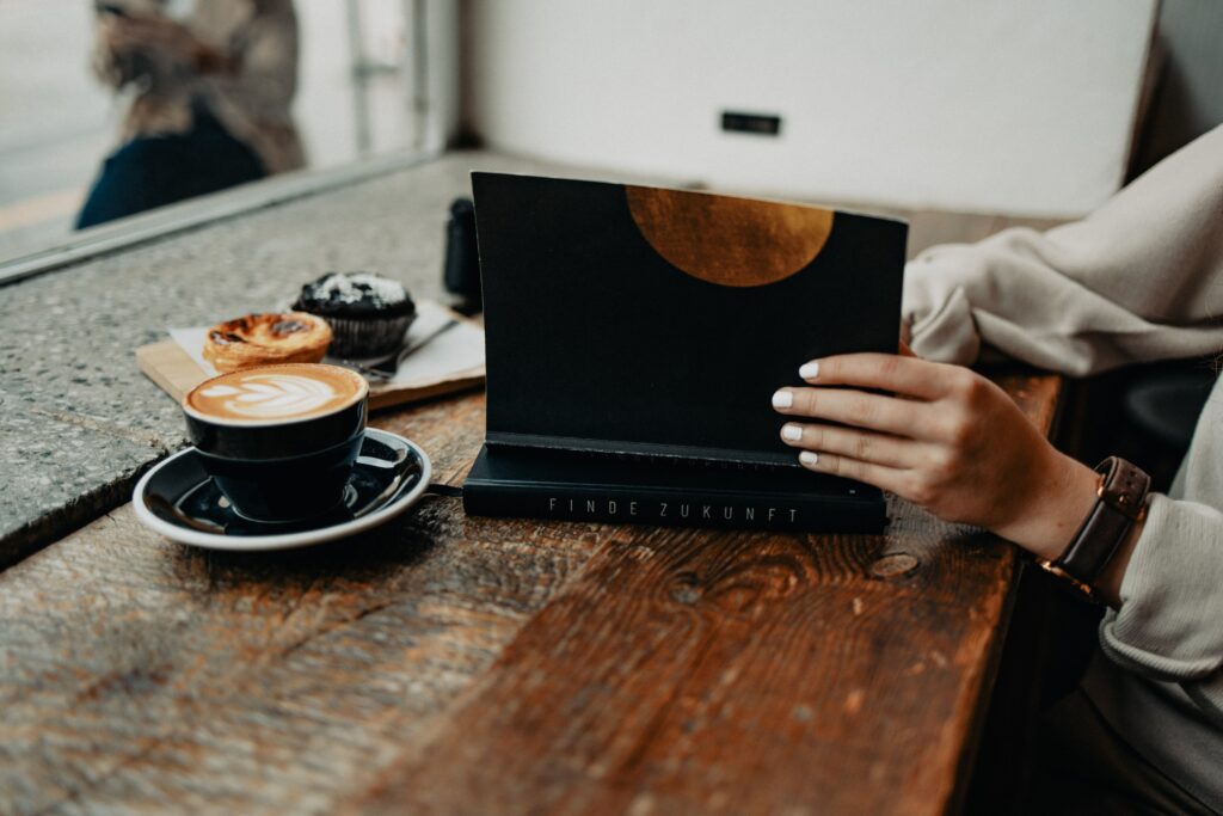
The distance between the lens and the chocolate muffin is 85.6 cm.
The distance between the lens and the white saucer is 65.4 cm.
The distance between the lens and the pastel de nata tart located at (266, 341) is 79.9 cm.
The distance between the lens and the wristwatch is 68.0 cm.
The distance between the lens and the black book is 68.4 cm.
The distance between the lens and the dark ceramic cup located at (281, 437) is 63.3 cm.
